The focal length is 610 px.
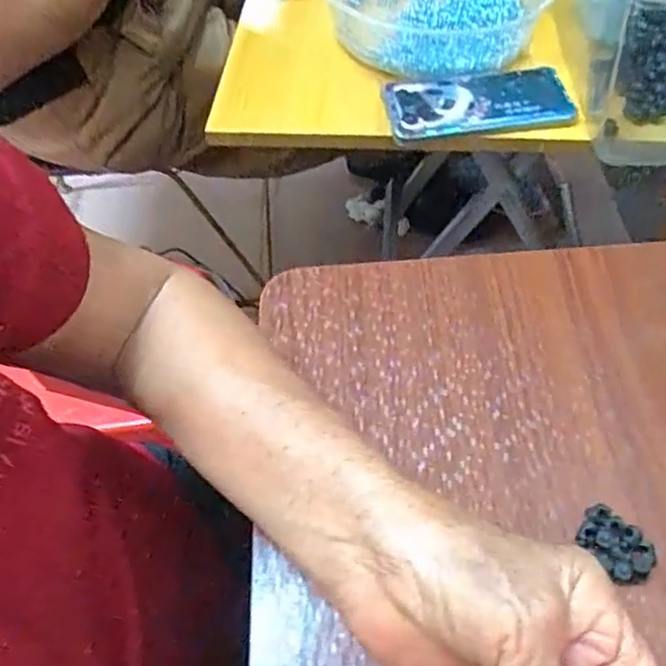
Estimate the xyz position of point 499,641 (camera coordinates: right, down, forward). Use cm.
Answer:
(5.1, 9.4, 17.4)

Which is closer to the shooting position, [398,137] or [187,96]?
[398,137]

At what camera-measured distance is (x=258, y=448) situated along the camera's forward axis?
0.25 m

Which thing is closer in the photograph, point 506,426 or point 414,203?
point 506,426

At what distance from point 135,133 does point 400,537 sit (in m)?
0.76

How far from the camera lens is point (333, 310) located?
1.296 feet

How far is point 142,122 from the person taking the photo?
0.83 m

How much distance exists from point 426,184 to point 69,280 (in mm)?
933

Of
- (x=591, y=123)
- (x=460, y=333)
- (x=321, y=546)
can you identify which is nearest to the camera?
(x=321, y=546)

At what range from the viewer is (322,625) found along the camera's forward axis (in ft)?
0.94

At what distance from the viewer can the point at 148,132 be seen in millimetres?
832

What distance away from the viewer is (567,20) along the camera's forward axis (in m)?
0.65

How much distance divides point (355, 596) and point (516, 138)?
0.45 metres

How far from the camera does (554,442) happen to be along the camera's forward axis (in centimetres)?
32.5

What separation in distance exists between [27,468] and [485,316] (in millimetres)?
255

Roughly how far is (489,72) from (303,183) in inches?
28.35

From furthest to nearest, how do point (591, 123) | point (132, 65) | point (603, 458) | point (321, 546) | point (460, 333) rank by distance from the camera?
point (132, 65)
point (591, 123)
point (460, 333)
point (603, 458)
point (321, 546)

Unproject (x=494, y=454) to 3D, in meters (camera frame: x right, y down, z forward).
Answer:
(0.090, 0.068, 0.326)

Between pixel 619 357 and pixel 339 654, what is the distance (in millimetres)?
232

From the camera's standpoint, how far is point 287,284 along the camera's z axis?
41.1cm

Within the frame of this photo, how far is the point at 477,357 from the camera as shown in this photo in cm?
36.4

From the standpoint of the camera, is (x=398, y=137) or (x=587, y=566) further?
(x=398, y=137)

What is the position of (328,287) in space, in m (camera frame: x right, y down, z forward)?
(-0.001, -0.028, 0.405)
